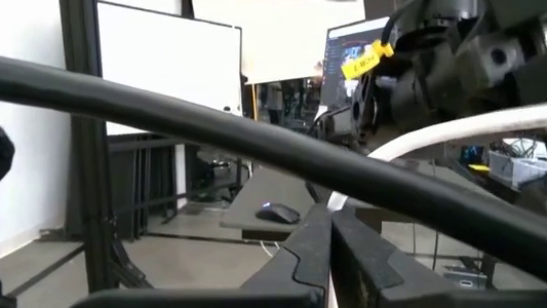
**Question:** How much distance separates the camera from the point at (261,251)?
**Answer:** 258.3 centimeters

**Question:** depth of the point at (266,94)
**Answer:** 352.2 centimeters

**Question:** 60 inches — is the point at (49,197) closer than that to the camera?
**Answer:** nope

